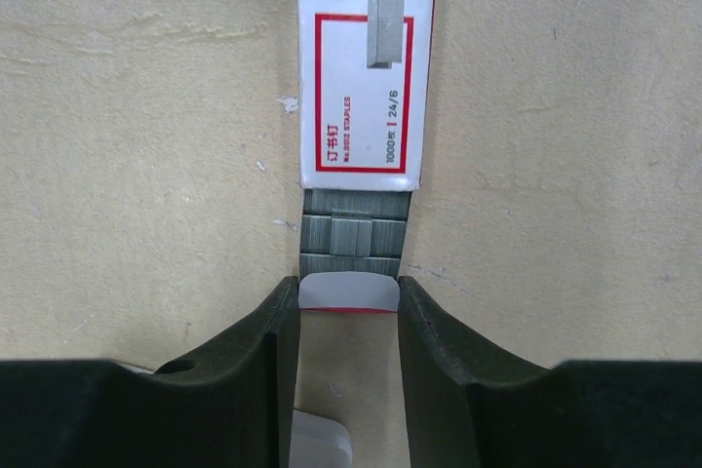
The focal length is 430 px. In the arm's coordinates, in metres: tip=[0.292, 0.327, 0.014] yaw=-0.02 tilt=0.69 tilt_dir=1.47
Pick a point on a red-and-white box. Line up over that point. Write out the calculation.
Red-and-white box: at (362, 101)
Going straight down, the gripper lands at: (349, 284)
Offset right in the image ≈ 0.003 m
Offset up in the image ≈ 0.060 m
Image right, in the arm's axes = (cos(yaw), sin(yaw)) = (cos(-0.02), sin(-0.02)) = (1.000, -0.020)
Image up, in the arm's axes = (-sin(yaw), cos(yaw)) = (0.020, 1.000)
Move = offset right × image right + offset up × image up = 0.003 × (1.000, -0.020) + 0.060 × (0.020, 1.000) = (0.004, 0.060) m
New position = tip + move = (0.292, 0.327) + (0.004, 0.060) = (0.296, 0.387) m
Distance to move = √(0.004² + 0.060²) = 0.060 m
Lined up before the move (within 0.02 m)? 0.060 ≥ 0.02, so no
